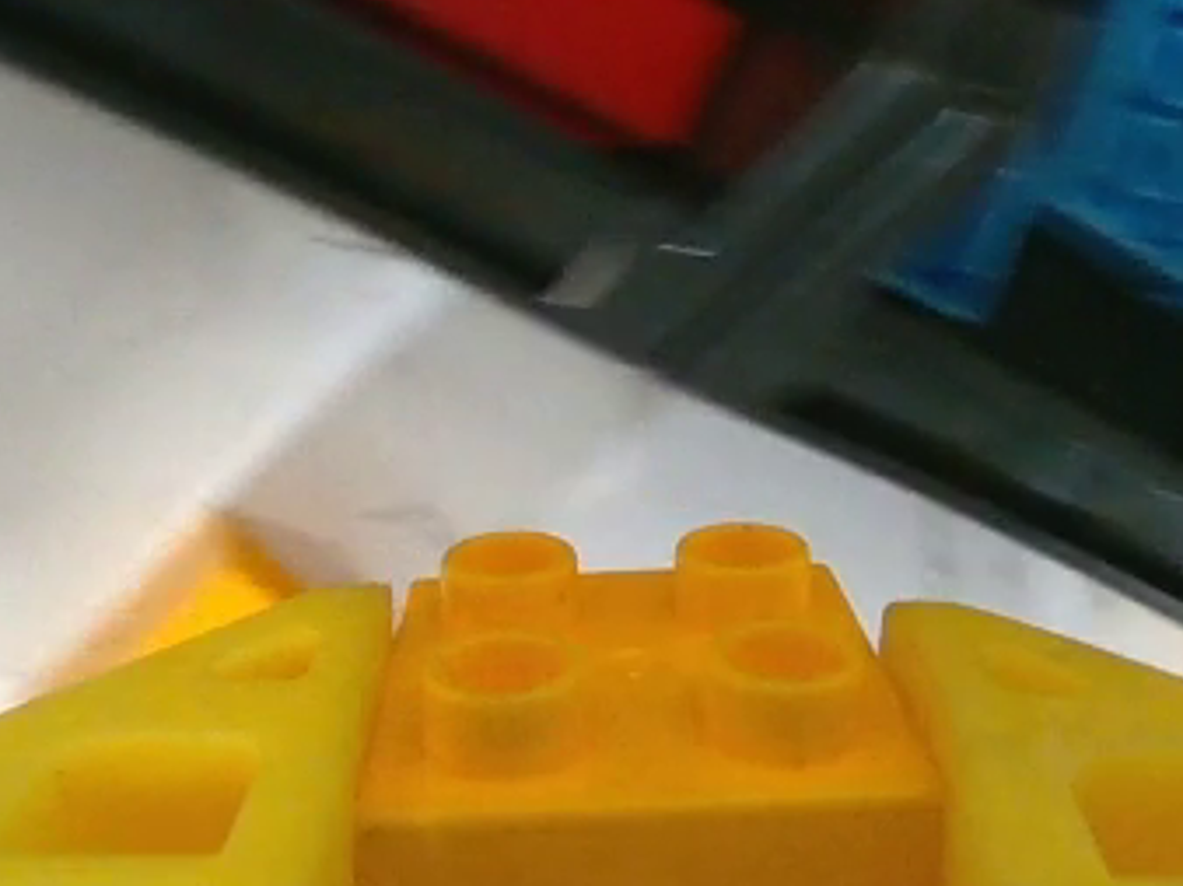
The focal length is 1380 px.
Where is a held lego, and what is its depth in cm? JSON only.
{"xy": [645, 761], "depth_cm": 7.8}
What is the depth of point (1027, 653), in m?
0.082
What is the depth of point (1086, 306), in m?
0.239
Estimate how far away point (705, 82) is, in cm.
18.3
